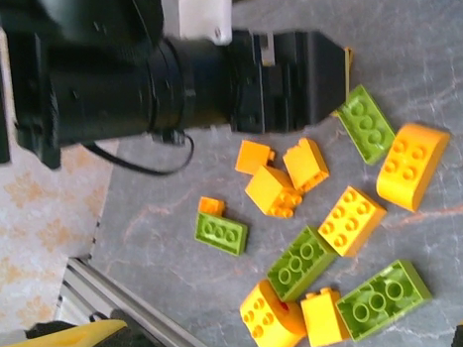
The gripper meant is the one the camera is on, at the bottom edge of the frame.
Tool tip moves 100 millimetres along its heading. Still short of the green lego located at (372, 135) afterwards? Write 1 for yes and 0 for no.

1

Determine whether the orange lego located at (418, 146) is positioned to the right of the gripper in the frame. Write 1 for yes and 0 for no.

1

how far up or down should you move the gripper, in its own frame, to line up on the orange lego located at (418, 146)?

down 21 millimetres

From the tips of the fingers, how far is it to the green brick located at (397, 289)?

204 millimetres

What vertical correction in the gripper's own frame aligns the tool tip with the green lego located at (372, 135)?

down 25 millimetres

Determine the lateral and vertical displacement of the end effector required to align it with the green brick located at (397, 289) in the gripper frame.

right 77 millimetres, then down 113 millimetres

